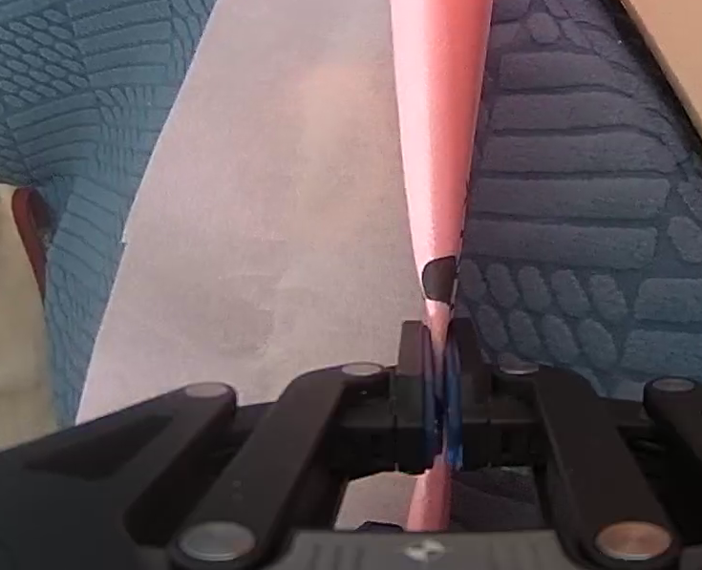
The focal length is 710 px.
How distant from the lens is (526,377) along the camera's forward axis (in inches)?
4.00

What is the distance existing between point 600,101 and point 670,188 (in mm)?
32

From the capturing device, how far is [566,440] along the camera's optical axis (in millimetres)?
79

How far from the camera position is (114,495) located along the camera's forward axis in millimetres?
68

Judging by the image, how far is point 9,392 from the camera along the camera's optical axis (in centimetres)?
38.6

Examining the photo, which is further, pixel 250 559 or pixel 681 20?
pixel 681 20

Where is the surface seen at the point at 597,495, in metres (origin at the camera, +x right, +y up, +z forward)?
(0.023, -0.021, 0.066)

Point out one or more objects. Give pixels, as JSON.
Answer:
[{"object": "bag", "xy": [265, 113]}]

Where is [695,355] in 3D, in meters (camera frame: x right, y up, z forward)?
(0.074, -0.017, 0.143)

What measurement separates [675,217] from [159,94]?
29.8cm

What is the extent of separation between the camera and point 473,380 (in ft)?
0.354

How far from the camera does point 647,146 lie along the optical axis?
160 millimetres

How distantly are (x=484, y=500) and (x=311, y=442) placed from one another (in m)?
0.068

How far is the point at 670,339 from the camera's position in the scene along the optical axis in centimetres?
14.8

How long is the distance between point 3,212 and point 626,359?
0.389 m

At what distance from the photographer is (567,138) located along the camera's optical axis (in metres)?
0.177

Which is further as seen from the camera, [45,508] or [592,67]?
[592,67]

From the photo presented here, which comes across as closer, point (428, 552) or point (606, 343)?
point (428, 552)
